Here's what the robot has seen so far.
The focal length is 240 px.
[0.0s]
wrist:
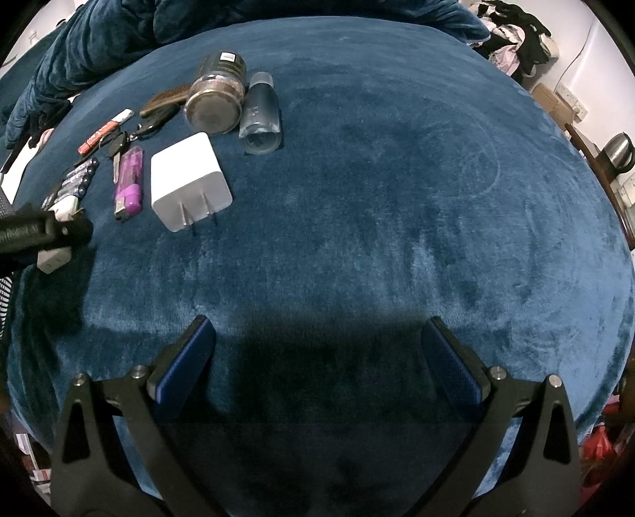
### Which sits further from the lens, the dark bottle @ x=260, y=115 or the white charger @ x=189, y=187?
dark bottle

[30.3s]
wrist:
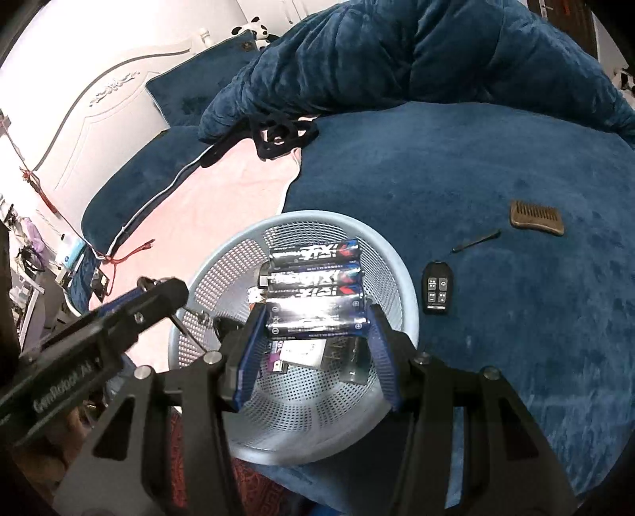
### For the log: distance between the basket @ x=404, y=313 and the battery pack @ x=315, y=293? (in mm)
94

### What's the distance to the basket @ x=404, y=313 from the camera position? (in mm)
173

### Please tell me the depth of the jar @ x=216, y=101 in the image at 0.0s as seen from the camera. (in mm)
135

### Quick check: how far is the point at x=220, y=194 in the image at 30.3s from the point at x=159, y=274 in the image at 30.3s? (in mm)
231

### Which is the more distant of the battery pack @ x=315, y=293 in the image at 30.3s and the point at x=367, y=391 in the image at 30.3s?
point at x=367, y=391 in the image at 30.3s

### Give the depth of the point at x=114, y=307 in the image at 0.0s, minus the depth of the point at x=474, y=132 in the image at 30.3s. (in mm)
-287

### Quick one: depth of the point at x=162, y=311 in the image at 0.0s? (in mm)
101

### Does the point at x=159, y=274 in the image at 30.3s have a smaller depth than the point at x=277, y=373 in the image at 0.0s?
No

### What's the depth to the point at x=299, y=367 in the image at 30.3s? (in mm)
248

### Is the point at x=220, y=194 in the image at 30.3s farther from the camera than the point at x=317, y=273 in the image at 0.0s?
Yes

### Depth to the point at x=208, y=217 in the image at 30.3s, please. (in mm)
483

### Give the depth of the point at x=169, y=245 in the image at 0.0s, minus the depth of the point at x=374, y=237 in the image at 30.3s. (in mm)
-106

